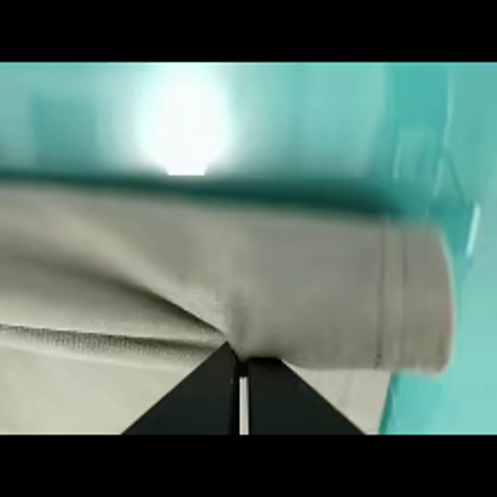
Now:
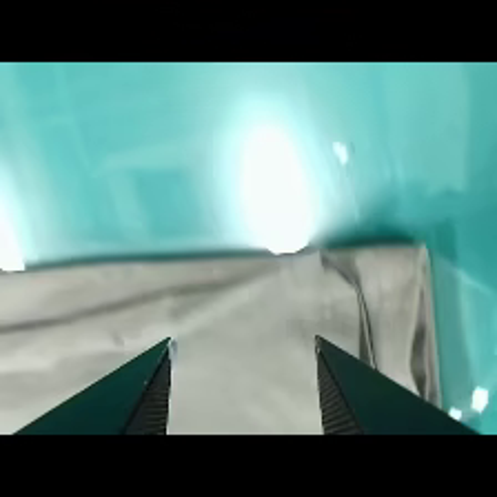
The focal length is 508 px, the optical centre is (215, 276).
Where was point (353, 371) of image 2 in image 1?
on the gripper
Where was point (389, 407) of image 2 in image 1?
on the gripper
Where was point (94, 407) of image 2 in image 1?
on the gripper
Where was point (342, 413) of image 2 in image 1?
on the gripper
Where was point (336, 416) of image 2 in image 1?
on the gripper
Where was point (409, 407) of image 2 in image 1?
on the gripper
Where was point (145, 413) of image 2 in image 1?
on the gripper
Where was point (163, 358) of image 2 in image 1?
on the gripper
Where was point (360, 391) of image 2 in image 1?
on the gripper
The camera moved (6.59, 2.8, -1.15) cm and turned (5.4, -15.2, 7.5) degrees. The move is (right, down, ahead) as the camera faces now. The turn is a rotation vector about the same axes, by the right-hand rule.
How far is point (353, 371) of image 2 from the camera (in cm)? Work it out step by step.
Same point in image 1: it moves with the camera, so can't triangulate
Estimated depth ≈ 13.9 cm
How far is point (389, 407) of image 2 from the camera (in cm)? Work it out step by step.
Same point in image 1: it moves with the camera, so can't triangulate
Estimated depth ≈ 11.6 cm
